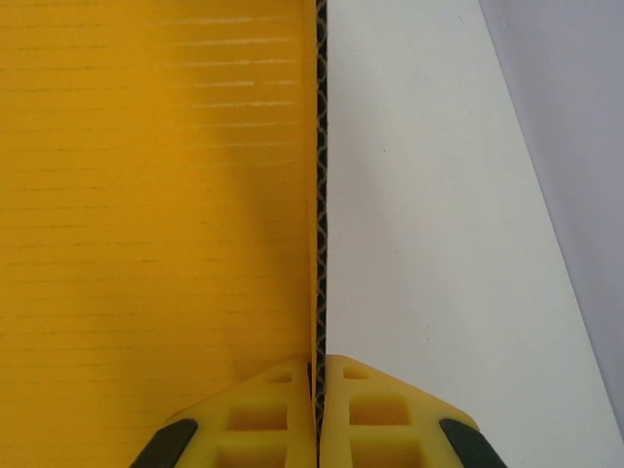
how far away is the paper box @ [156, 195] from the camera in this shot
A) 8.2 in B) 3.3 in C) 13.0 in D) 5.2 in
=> B) 3.3 in
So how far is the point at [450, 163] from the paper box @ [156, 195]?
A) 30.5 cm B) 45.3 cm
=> A) 30.5 cm
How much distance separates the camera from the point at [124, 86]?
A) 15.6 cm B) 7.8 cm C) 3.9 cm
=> B) 7.8 cm
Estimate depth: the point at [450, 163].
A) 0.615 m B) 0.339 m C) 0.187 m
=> B) 0.339 m
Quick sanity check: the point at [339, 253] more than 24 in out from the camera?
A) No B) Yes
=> A) No
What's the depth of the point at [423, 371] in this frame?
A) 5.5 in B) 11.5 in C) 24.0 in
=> B) 11.5 in
